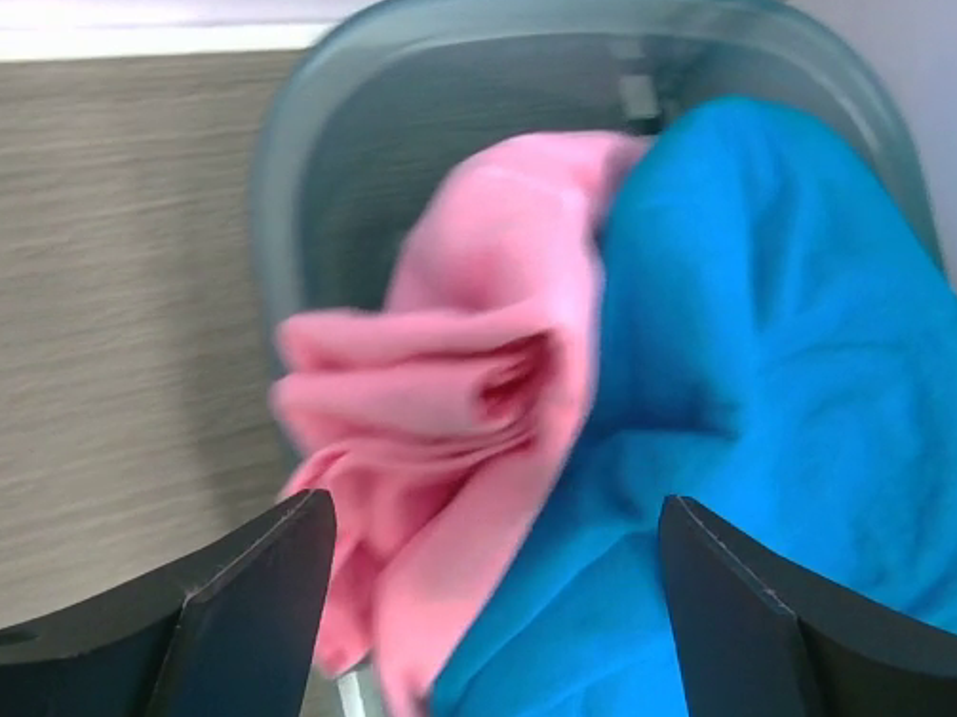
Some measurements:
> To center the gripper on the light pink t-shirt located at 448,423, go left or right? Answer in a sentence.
Compared with the jaws, the light pink t-shirt located at 448,423 is off to the left.
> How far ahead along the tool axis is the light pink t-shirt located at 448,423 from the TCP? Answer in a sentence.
The along-axis distance from the fingertips to the light pink t-shirt located at 448,423 works out to 2.5 cm.
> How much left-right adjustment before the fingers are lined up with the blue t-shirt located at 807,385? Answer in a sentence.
I need to move sideways to line up with the blue t-shirt located at 807,385, and the move is 9.7 cm right.
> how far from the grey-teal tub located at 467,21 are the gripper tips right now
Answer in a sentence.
Distance from the claw tips to the grey-teal tub located at 467,21 is estimated at 15.8 cm.
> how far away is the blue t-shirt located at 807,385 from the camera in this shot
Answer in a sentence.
The photo places the blue t-shirt located at 807,385 at a depth of 23.1 cm.
